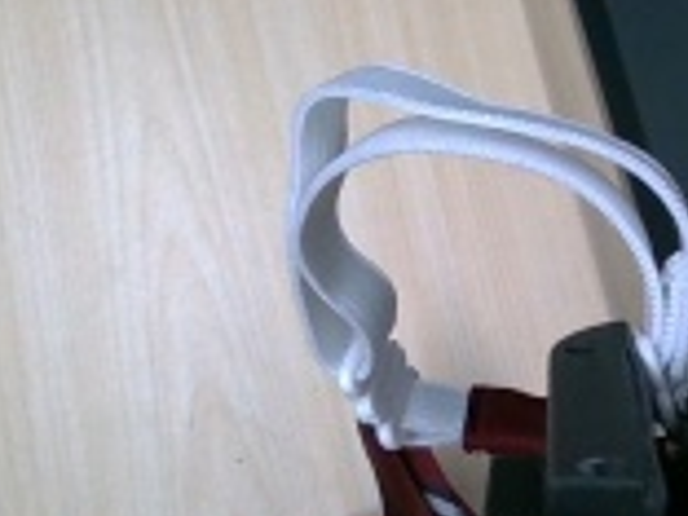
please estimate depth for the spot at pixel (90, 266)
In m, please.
0.306m
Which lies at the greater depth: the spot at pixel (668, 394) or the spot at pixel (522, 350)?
the spot at pixel (522, 350)
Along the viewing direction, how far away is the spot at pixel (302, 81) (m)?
0.305m
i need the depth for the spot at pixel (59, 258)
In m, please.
0.309m
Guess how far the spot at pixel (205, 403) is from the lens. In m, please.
0.286m
